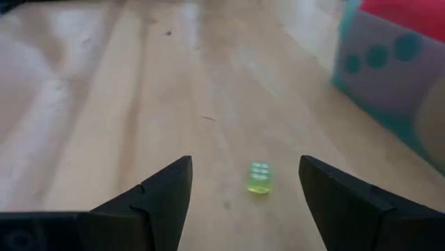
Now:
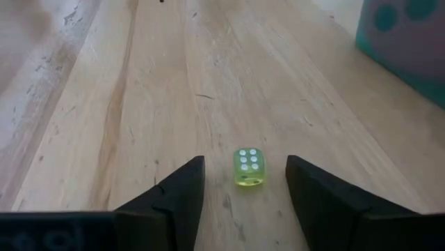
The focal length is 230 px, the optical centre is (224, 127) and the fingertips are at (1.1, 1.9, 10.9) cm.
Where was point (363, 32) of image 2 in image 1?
[338, 73]
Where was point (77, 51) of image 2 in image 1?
[94, 73]
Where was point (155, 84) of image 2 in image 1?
[165, 105]
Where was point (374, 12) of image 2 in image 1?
[344, 58]
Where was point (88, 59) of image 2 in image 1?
[105, 80]
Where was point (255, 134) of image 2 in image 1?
[249, 151]
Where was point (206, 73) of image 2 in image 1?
[208, 99]
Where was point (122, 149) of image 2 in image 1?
[139, 159]
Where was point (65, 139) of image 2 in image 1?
[88, 149]
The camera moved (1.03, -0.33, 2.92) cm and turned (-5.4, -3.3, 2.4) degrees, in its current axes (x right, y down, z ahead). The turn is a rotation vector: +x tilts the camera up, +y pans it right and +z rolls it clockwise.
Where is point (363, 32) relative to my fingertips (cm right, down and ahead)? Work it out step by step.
In image 1: (338, 73)
Lens distortion: small
Corrected for the turn = (338, 73) rotated by (5.4, 3.3, -2.4) degrees = (356, 42)
Parallax in y = 42 - 32 = 10 px
Pixels from centre = 42 - 127 = -85 px
Depth = (focal length * move down - pixels from centre * move ahead) / parallax = (230 * (-0.33) - (-85) * 2.92) / 10 = (-75.9 - (-248.2)) / 10 = 172.3 / 10 = 17.2 cm
Right of the camera: about 10.6 cm
Down from the camera: about -7.2 cm
From the fingertips = (right, down, depth) - fingertips = (10.6, -7.2, 17.2) - (1.1, 1.9, 10.9) = (9.5, -9.1, 6.3) cm
Would the fingertips close on that exact spot? no
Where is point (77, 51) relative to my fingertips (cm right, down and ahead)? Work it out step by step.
In image 1: (94, 73)
Lens distortion: small
Corrected for the turn = (94, 73) rotated by (5.4, 3.3, -2.4) degrees = (105, 57)
Parallax in x = 105 - 77 = 28 px
Pixels from centre = 105 - 224 = -119 px
Depth = (focal length * move right - pixels from centre * move ahead) / parallax = (230 * 1.03 - (-119) * 2.92) / 28 = (236.9 - (-347.48)) / 28 = 584.38 / 28 = 20.9 cm
Right of the camera: about -13.5 cm
Down from the camera: about -7.1 cm
From the fingertips = (right, down, depth) - fingertips = (-13.5, -7.1, 20.9) - (1.1, 1.9, 10.9) = (-14.6, -9.0, 10.0) cm
Would the fingertips close on that exact spot? no
